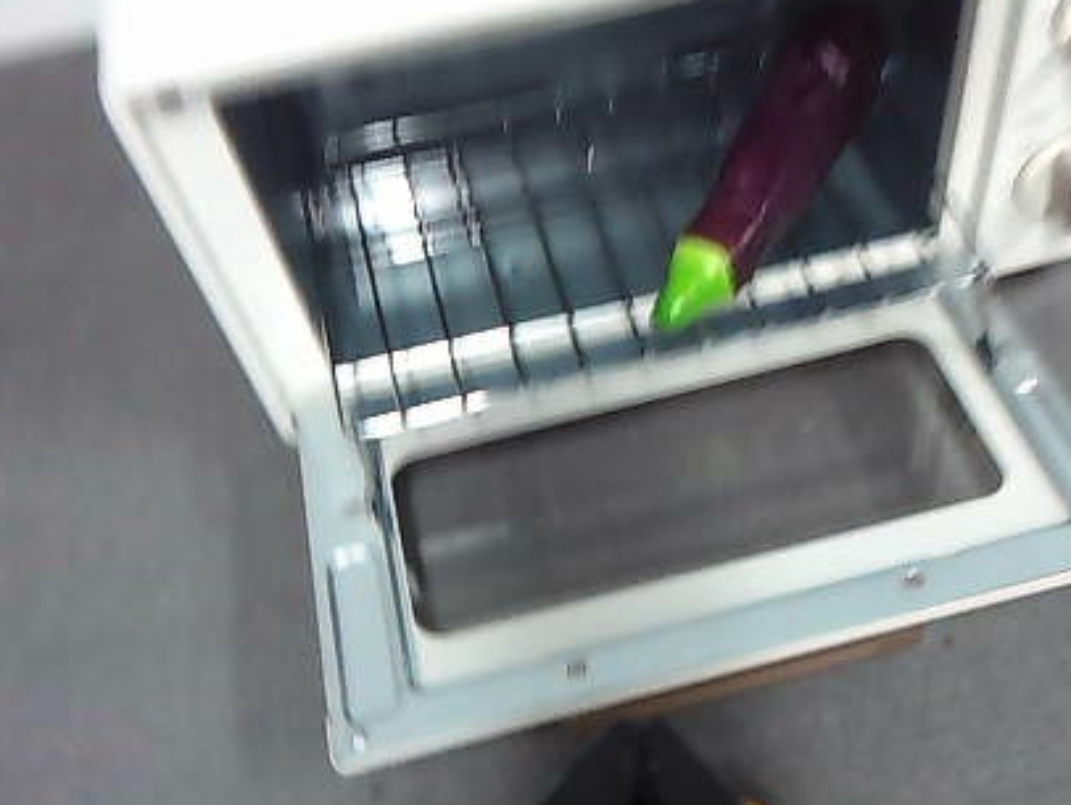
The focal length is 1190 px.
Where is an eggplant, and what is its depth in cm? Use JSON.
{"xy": [813, 101], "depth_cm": 47.1}
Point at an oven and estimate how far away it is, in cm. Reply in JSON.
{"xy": [426, 128], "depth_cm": 56.7}
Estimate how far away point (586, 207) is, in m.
0.550
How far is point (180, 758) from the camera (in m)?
0.447
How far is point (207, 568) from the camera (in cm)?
49.4
